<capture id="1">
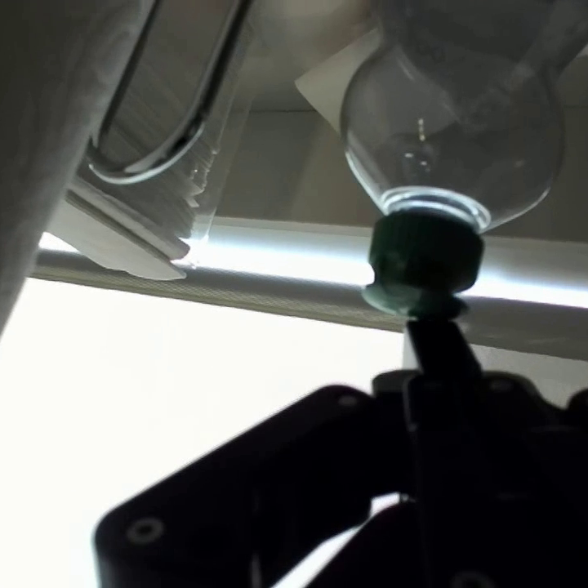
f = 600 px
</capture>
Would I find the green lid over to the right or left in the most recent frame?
right
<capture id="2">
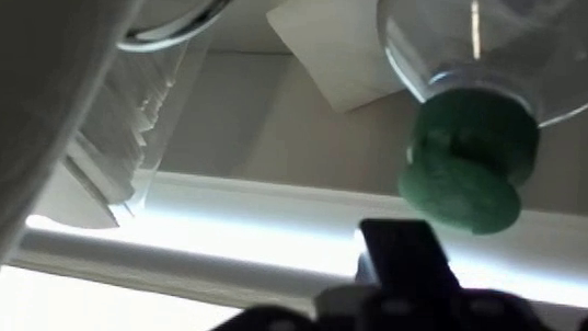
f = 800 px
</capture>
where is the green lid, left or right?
right
